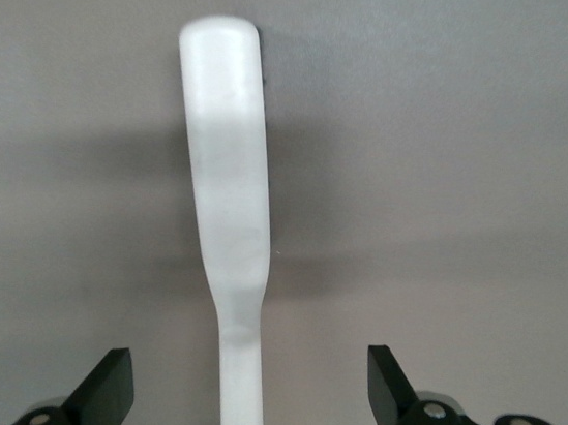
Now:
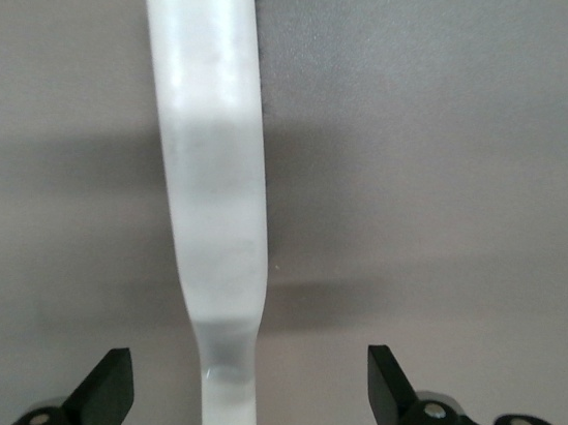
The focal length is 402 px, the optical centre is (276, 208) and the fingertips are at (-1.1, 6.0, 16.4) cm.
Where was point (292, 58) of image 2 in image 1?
[289, 84]
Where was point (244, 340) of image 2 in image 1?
[252, 311]
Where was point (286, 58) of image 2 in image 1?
[284, 84]
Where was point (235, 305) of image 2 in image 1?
[245, 277]
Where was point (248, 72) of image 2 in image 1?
[255, 103]
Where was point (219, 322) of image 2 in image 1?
[232, 293]
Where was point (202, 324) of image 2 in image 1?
[220, 291]
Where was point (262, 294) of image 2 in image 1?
[266, 271]
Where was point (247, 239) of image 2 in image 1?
[255, 225]
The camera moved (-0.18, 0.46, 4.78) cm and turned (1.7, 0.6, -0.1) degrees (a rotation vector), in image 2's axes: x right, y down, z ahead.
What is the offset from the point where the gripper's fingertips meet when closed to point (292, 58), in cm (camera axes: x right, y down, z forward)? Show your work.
Match in image 1: (289, 84)
Lens distortion: small
With the camera's turn undone = (289, 84) rotated by (-1.7, -0.6, 0.1) degrees = (285, 97)
Shift in y = 97 - 58 = 39 px
Pixels from centre = 97 - 208 = -111 px
Depth = (focal length · move down - pixels from centre · move ahead) / shift = (402 · 0.46 - (-111) · 4.78) / 39 = (184.92 - (-530.58)) / 39 = 715.5 / 39 = 18.3 cm
Right of the camera = (x - centre x) · depth / focal length = (292 - 276) · 18.3 / 402 = 0.7 cm
Down from the camera = (y - centre y) · depth / focal length = (58 - 208) · 18.3 / 402 = -6.8 cm
Offset = (right, down, depth) - fingertips = (0.7, -6.8, 18.3) - (-1.1, 6.0, 16.4) = (1.8, -12.8, 1.9) cm
Would the fingertips close on that exact spot? no
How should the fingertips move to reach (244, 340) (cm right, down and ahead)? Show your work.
Match in image 1: (252, 311)
Lens distortion: small, but the parallax is too slight for a reliable depth
Depth ≈ 17.2 cm
Right of the camera = (x - centre x) · depth / focal length = (244 - 276) · 17.2 / 402 = -1.4 cm
Down from the camera = (y - centre y) · depth / focal length = (340 - 208) · 17.2 / 402 = 5.6 cm
Offset = (right, down, depth) - fingertips = (-1.4, 5.6, 17.2) - (-1.1, 6.0, 16.4) = (-0.3, -0.4, 0.8) cm
Would the fingertips close on that exact spot? maybe
